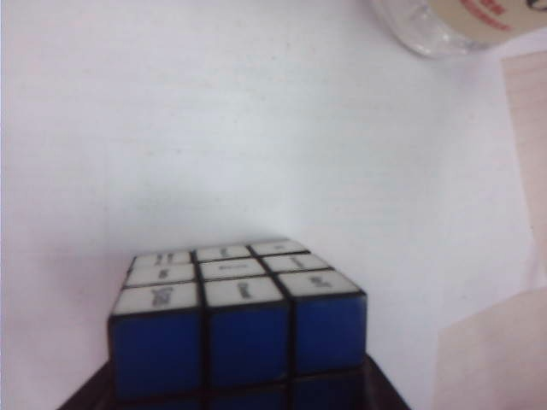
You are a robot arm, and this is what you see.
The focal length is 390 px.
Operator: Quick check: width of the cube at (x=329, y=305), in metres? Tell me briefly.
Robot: Probably around 0.017 metres.
